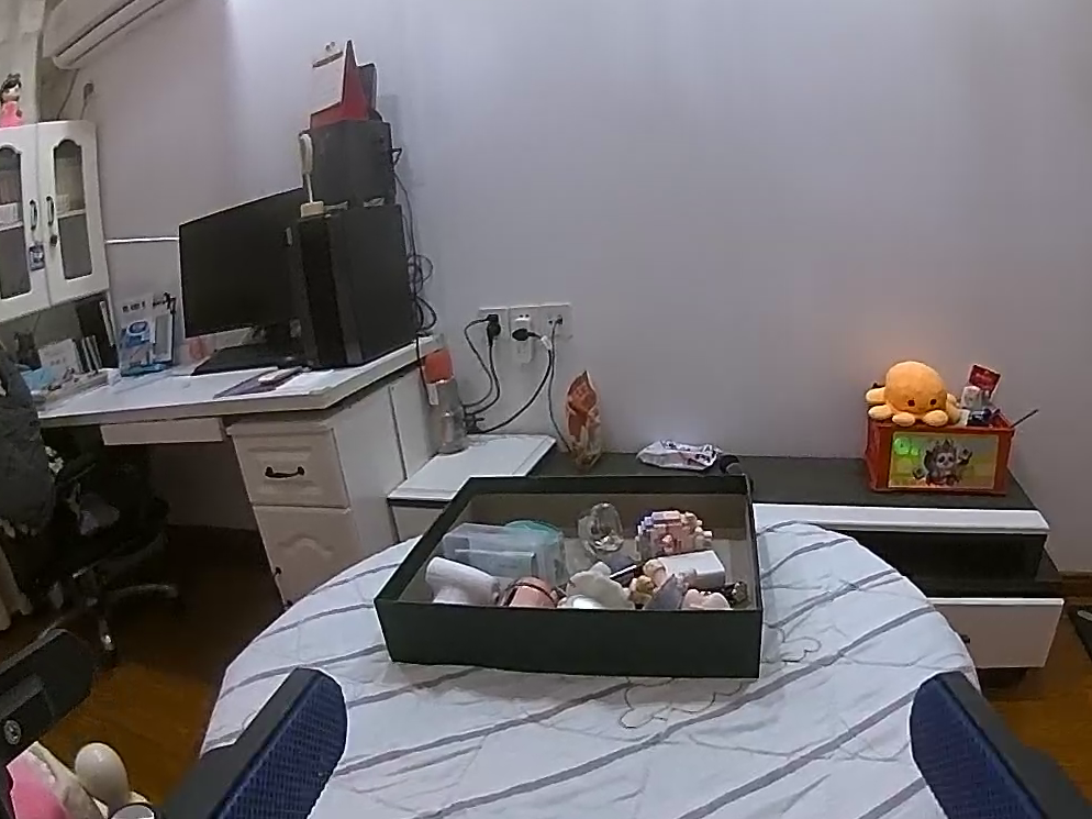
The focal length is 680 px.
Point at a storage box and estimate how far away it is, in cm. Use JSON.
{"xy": [504, 638], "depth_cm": 46.2}
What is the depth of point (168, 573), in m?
2.03
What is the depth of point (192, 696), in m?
1.45
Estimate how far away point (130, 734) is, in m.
1.29
